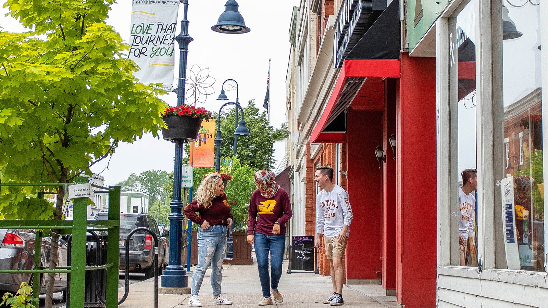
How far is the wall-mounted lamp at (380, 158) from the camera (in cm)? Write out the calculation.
Edge pixels: (375, 149), (380, 168)
True span ≈ 33.8 cm
Apparent span = √((380 − 375)² + (168 − 149)²) = 20 px
Focal length ≈ 610 px
Distance from the camera = focal length × true span / apparent span = 610 × 33.8 / 20 = 1030.9 cm
